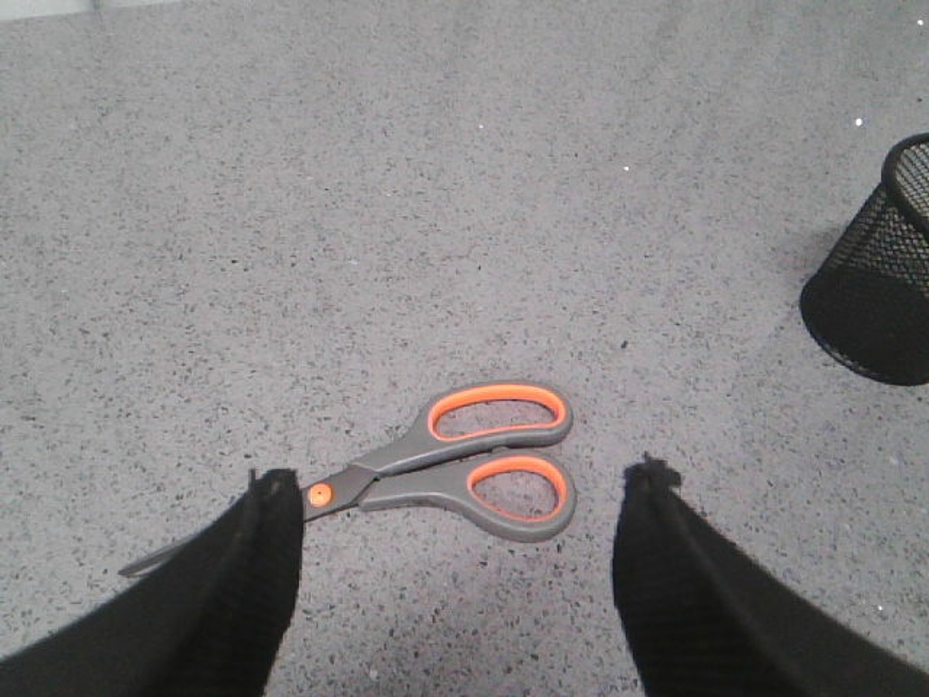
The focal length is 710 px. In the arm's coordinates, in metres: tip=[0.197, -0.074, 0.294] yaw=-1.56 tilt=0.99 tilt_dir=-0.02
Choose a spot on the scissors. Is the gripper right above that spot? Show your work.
Scissors: pixel (417, 471)
Where the gripper would land: below the image
Offset right in the image ≈ -0.006 m
Offset up in the image ≈ 0.091 m
Image right, in the arm's axes = (cos(yaw), sin(yaw)) = (cos(-1.56), sin(-1.56)) = (0.011, -1.000)
Image up, in the arm's axes = (-sin(yaw), cos(yaw)) = (1.000, 0.011)
Move = offset right · image right + offset up · image up = -0.006 · (0.011, -1.000) + 0.091 · (1.000, 0.011) = (0.091, 0.007) m
Goal = tip + move = (0.197, -0.074) + (0.091, 0.007) = (0.288, -0.067) m
Distance to move = √(0.091² + 0.007²) = 0.091 m
Lined up (within 0.02 m)? 0.091 ≥ 0.02, so no
